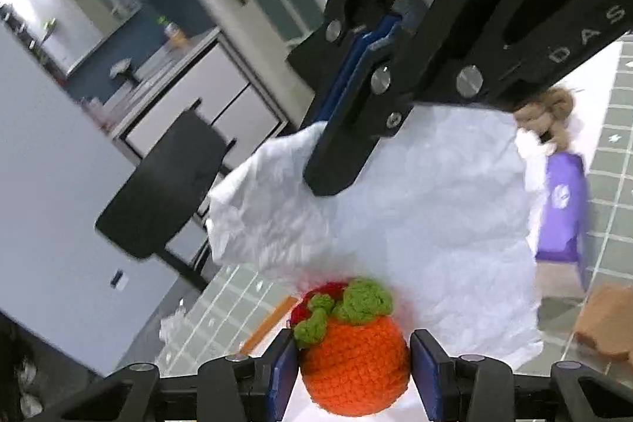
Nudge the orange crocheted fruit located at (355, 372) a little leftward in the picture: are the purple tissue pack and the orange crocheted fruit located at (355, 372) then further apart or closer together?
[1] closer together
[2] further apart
[2] further apart
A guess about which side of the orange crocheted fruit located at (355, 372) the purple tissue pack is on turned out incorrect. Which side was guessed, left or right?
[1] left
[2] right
[1] left
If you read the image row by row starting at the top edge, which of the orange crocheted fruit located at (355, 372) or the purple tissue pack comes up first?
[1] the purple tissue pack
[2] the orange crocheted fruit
[1] the purple tissue pack
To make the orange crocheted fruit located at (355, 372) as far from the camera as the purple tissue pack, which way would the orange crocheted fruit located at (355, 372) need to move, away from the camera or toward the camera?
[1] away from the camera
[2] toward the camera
[1] away from the camera
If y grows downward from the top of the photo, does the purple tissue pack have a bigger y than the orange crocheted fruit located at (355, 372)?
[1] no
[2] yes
[1] no
